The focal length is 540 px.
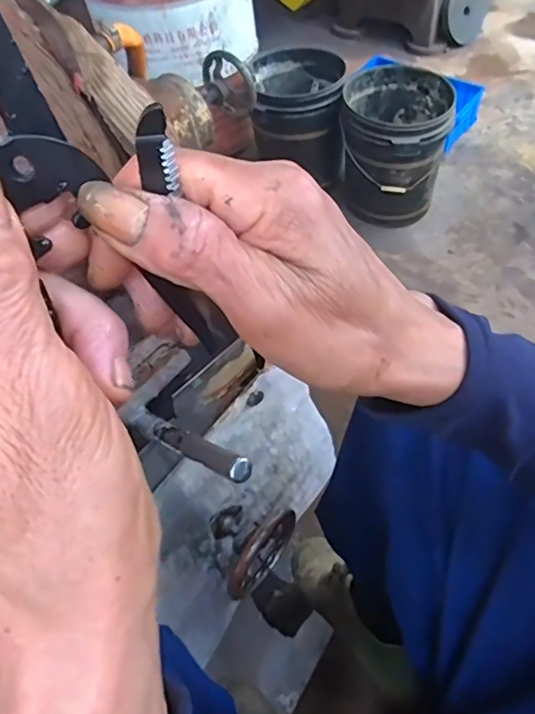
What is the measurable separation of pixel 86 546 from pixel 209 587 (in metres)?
0.591

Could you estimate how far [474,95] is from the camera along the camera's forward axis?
6.798 feet

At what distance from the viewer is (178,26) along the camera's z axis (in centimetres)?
172.8

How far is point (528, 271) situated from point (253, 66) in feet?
4.062

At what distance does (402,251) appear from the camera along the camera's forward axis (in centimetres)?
180.9

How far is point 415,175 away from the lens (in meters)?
1.721

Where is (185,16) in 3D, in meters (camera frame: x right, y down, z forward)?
(-0.275, -1.136, 1.709)

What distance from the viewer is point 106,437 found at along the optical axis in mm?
139

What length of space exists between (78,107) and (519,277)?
4.978ft

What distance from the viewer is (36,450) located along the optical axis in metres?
0.130

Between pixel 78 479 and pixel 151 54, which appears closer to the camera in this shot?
pixel 78 479

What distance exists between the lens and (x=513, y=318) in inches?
63.56

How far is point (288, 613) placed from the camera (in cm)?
88.1

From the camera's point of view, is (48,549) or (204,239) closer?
(48,549)

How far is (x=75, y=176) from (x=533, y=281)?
1.802m

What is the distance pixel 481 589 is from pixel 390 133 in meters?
1.458

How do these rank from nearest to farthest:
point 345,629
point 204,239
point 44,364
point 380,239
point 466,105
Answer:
point 44,364
point 204,239
point 345,629
point 380,239
point 466,105

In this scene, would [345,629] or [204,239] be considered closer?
[204,239]

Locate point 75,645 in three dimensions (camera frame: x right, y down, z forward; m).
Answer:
(-0.045, 0.067, 0.140)

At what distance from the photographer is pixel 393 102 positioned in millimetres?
1838

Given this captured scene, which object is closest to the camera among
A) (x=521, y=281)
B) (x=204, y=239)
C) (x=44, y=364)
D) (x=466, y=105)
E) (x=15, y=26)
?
(x=44, y=364)

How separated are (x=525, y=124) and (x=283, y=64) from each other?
111.7 cm

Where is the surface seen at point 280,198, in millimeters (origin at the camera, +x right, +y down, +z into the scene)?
(4, -50, 166)
